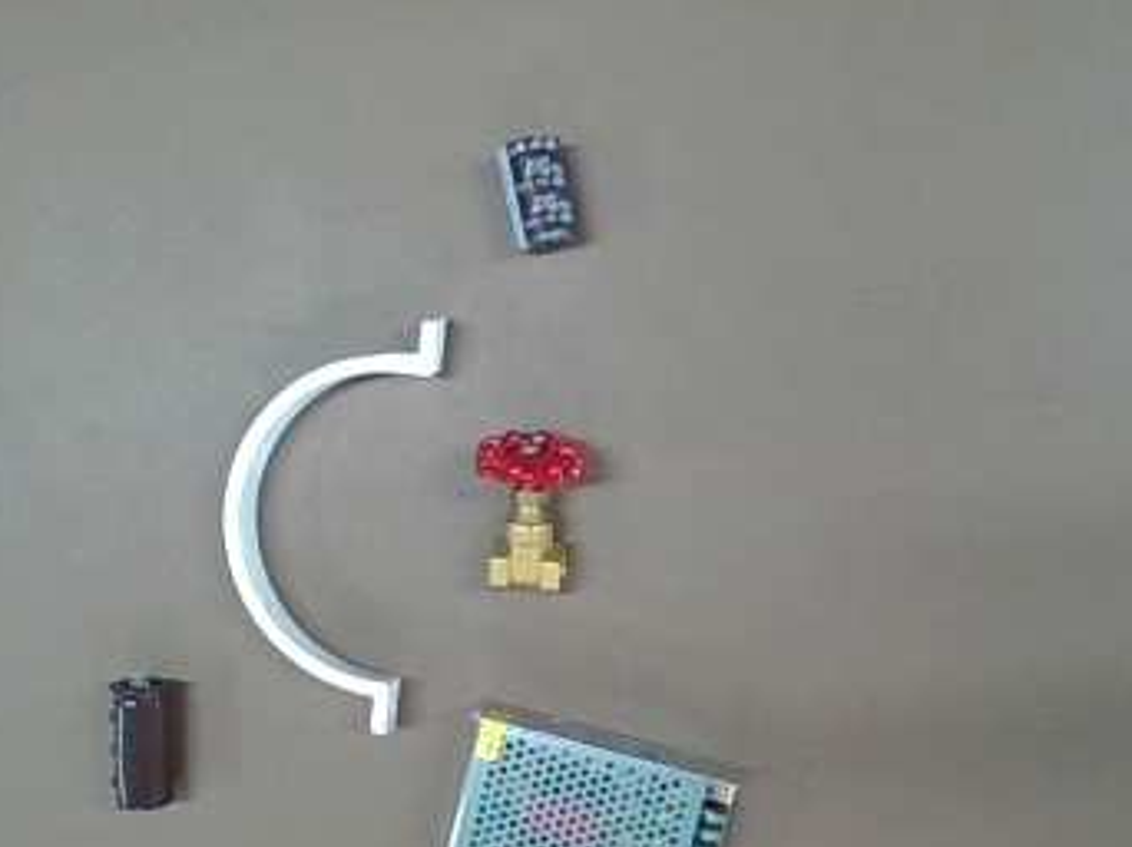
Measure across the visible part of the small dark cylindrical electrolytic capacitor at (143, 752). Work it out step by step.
Actual size ≈ 6.5 cm
Edge pixels: (143, 676), (143, 808)
Size in pixels = 808 - 676 = 132 px
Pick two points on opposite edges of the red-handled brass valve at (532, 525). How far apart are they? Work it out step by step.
Actual size ≈ 7.2 cm
Edge pixels: (532, 431), (532, 587)
Size in pixels = 587 - 431 = 156 px
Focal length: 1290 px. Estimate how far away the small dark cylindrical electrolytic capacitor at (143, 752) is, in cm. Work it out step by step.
Distance = focal length × actual size / size in pixels = 1290 × 6.5 / 132 = 63.5 cm
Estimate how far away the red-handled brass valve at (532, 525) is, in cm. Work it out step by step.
Distance = focal length × actual size / size in pixels = 1290 × 7.2 / 156 = 59.5 cm
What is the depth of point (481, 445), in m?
0.585
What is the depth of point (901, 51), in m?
0.581
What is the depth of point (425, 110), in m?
0.598
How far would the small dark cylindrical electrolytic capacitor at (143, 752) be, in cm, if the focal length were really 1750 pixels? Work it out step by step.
Distance = focal length × actual size / size in pixels = 1750 × 6.5 / 132 = 86.2 cm
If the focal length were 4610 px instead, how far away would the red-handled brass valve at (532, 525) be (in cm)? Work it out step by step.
Distance = focal length × actual size / size in pixels = 4610 × 7.2 / 156 = 212.8 cm
